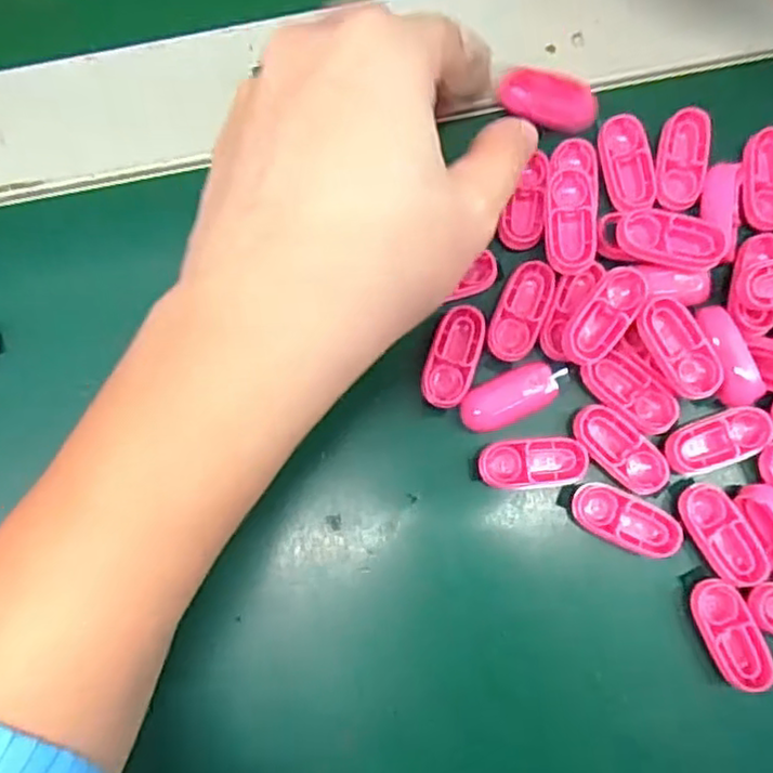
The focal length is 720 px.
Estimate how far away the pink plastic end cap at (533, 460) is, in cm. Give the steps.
Edge pixels: (476, 468), (589, 459)
Physical span ≈ 3.7 cm
Apparent span = √((589 - 476)² + (468 - 459)²) = 113 px
Distance from the camera = focal length × physical span / apparent span = 720 × 3.7 / 113 = 23.6 cm
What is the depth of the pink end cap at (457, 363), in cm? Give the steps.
Edge pixels: (470, 305), (437, 408)
Physical span ≈ 3.6 cm
Apparent span = √((470 - 437)² + (408 - 305)²) = 108 px
Distance from the camera = focal length × physical span / apparent span = 720 × 3.6 / 108 = 24.0 cm
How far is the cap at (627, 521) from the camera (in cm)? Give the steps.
Edge pixels: (572, 496), (681, 546)
Physical span ≈ 3.8 cm
Apparent span = √((681 - 572)² + (546 - 496)²) = 120 px
Distance from the camera = focal length × physical span / apparent span = 720 × 3.8 / 120 = 22.8 cm
